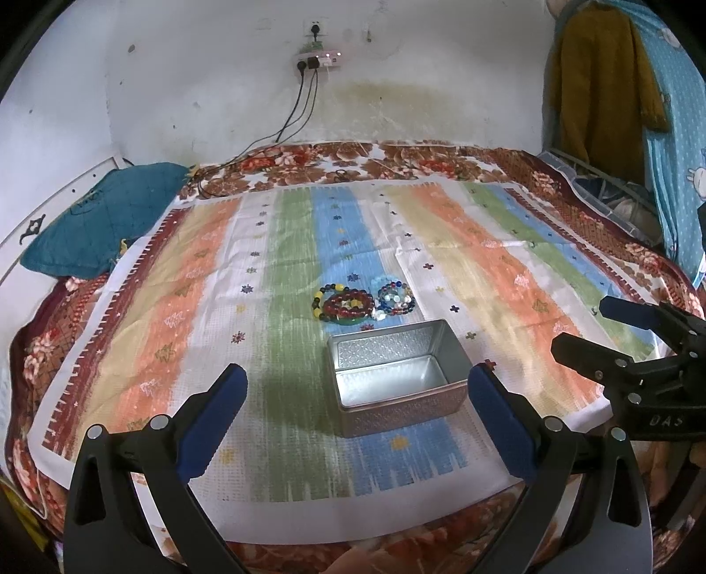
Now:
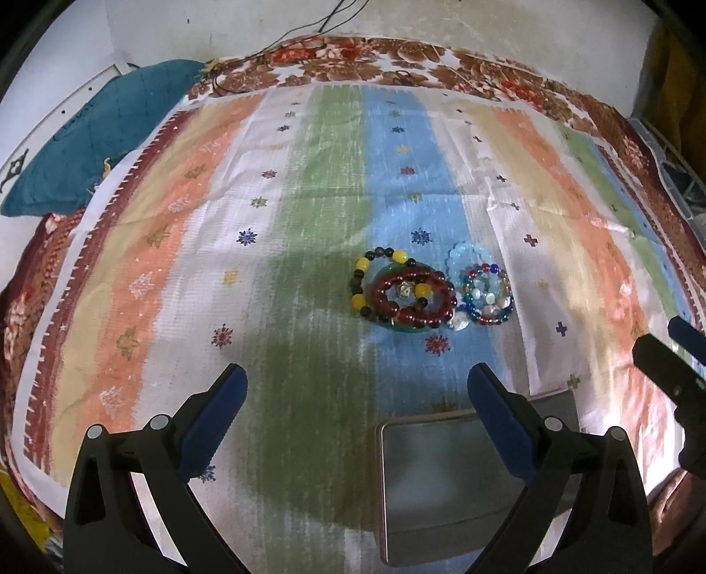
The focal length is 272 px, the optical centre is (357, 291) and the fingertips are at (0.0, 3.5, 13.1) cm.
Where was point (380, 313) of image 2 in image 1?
[330, 314]
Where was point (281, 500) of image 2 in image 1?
[279, 419]
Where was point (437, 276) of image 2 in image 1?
[362, 292]
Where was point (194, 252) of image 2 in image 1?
[213, 298]
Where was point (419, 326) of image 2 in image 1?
[354, 318]
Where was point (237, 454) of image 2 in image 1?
[250, 394]
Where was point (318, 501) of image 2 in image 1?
[303, 417]
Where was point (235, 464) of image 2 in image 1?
[249, 399]
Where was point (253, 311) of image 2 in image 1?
[257, 322]
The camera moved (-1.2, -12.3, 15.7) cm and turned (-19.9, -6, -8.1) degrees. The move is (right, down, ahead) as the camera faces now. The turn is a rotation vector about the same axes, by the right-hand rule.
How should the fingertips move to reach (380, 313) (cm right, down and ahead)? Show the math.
Match in image 1: (330, 314)
Lens distortion: small
Without the rotation = (330, 314) rotated by (19.9, 6, 8.1) degrees = (362, 216)
Shift in y = 216 - 313 = -97 px
Pixels from centre = 216 - 291 = -75 px
Depth = (focal length * move down - pixels from centre * move ahead) / shift = (272 * (-12.3) - (-75) * 15.7) / (-97) = (-3345.6 - (-1177.5)) / (-97) = -2168.1 / (-97) = 22.4 cm
Right of the camera = (x - centre x) * depth / focal length = (380 - 357) * 22.4 / 272 = 1.9 cm
Down from the camera = (y - centre y) * depth / focal length = (313 - 291) * 22.4 / 272 = 1.8 cm
Offset = (right, down, depth) - fingertips = (1.9, 1.8, 22.4) - (0.0, 3.5, 13.1) = (1.9, -1.7, 9.3) cm
Between the fingers? no
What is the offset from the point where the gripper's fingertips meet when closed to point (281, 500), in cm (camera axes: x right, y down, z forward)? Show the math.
Match in image 1: (279, 419)
Lens distortion: too large to triangulate
Depth ≈ 15.0 cm
Right of the camera ≈ -5.6 cm
Down from the camera ≈ 15.3 cm
Offset = (right, down, depth) - fingertips = (-5.6, 15.3, 15.0) - (0.0, 3.5, 13.1) = (-5.6, 11.8, 1.9) cm
Between the fingers? no
